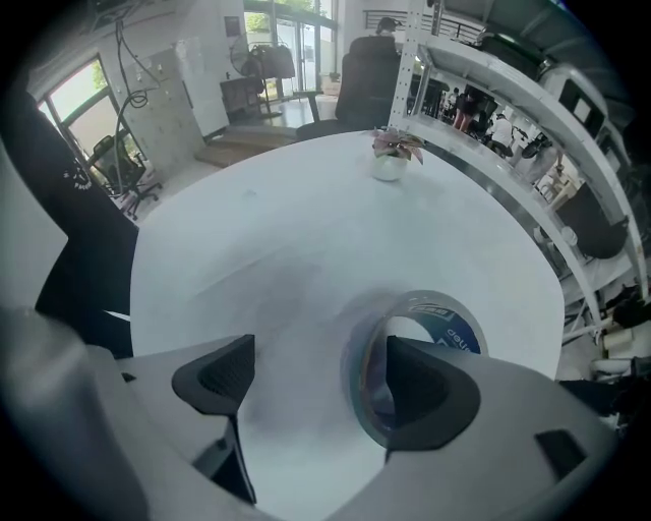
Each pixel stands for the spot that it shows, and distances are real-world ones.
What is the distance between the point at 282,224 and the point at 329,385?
6.11 inches

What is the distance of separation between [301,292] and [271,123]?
232.3 cm

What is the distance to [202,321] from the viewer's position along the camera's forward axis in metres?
0.11

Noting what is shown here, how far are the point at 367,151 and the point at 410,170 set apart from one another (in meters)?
0.09

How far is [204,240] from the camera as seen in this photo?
15.3cm

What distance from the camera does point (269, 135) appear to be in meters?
1.33

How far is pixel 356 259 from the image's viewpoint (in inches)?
5.63

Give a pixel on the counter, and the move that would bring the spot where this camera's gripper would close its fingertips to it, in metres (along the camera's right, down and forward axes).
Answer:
(285, 224), offset (-0.036, -0.095, 0.056)

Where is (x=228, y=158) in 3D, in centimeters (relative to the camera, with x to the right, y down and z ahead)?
(-99.3, -108.1, 125.8)

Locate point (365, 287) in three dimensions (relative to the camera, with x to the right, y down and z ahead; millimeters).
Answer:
(35, 21, 130)

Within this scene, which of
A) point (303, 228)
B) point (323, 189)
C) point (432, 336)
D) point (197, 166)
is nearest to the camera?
point (432, 336)

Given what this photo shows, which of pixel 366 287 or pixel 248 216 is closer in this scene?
pixel 366 287

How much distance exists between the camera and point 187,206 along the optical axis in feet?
0.60

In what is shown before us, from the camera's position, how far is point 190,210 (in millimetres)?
179

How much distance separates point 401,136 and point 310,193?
0.478ft

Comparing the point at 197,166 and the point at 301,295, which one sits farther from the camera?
the point at 197,166

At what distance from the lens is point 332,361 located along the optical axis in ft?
0.34

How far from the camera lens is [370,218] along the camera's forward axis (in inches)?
6.68
